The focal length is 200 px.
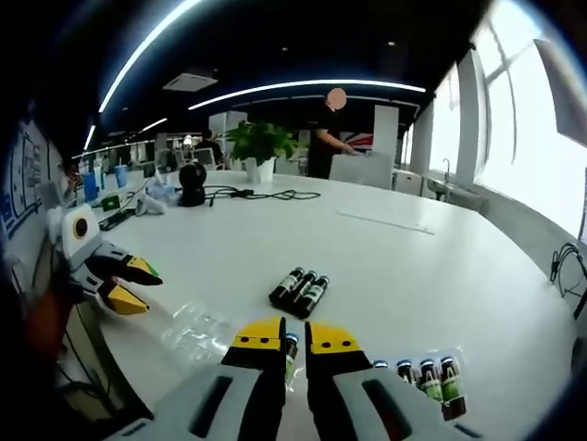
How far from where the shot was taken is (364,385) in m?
0.045

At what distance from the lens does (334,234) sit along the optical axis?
413mm

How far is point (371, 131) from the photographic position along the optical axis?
16.834 ft

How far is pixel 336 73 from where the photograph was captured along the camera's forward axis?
3190 millimetres

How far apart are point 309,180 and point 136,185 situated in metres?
1.115

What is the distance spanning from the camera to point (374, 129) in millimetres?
4813

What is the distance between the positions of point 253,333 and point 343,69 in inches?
171.39

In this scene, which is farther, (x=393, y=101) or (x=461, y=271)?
(x=393, y=101)

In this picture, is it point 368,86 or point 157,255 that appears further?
point 368,86

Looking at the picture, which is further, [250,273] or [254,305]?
[250,273]

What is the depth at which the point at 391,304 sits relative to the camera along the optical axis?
214 mm

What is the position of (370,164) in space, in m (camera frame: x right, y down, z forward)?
(0.561, -0.413, 1.305)

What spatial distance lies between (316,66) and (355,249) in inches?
162.60

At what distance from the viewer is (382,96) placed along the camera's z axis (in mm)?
4026

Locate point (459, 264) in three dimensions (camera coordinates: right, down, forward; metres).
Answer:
(0.344, 0.091, 0.288)

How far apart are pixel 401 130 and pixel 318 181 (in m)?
5.774

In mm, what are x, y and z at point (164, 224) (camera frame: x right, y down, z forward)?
(-331, 9, 420)

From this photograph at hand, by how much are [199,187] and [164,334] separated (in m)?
0.507

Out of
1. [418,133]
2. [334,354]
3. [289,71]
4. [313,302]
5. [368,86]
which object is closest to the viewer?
[334,354]

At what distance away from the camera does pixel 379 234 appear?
41.8cm

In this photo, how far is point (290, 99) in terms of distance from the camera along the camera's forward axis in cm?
518.8

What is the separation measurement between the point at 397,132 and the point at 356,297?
19.615ft

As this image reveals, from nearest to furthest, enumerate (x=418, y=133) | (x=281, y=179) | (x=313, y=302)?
(x=313, y=302), (x=281, y=179), (x=418, y=133)
